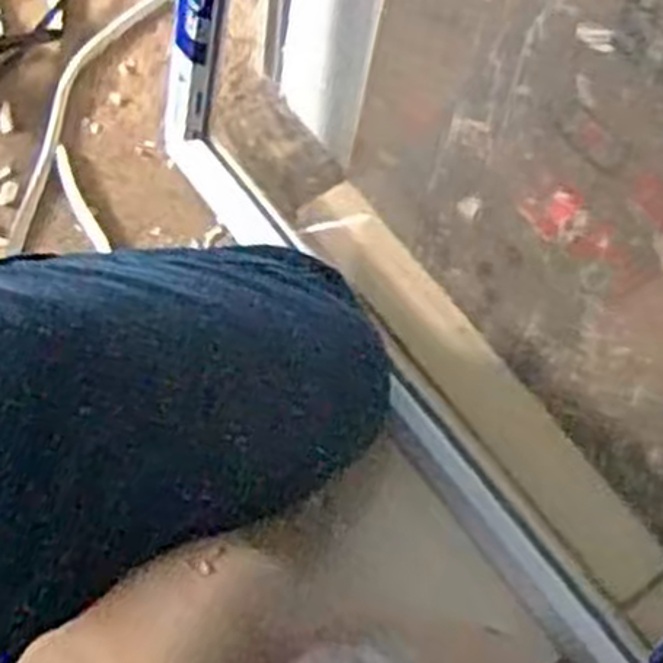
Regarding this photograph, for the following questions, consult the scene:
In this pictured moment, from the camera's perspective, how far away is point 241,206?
36.45 inches

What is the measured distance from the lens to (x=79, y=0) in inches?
41.46

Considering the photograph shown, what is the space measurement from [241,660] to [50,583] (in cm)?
20.7

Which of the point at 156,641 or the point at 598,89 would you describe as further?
the point at 156,641

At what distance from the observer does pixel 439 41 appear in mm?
727

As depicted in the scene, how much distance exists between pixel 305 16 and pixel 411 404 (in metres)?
0.347

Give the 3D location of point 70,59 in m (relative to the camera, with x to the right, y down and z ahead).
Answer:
(-0.246, -0.256, 1.011)

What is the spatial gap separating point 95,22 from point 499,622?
2.201ft

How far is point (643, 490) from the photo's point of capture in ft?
2.507

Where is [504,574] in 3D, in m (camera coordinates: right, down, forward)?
(0.116, 0.161, 0.760)

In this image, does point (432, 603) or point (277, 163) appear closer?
point (432, 603)

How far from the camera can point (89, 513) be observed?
60.6 centimetres

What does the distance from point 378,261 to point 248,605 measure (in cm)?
29.3

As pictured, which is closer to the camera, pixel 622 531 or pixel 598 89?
pixel 598 89

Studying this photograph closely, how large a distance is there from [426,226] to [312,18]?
213 mm

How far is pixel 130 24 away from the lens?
1028 millimetres

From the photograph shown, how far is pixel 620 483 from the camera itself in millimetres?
781

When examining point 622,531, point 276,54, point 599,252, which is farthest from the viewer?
point 276,54

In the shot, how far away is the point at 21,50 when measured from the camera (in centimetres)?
101.1

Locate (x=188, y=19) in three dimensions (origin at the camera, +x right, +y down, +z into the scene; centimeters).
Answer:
(-10.8, -23.5, 80.8)

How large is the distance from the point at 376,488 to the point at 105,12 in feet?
1.827

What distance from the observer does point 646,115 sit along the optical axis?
1.995 ft

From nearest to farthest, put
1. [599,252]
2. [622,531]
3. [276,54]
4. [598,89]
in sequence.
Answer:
[598,89] → [599,252] → [622,531] → [276,54]
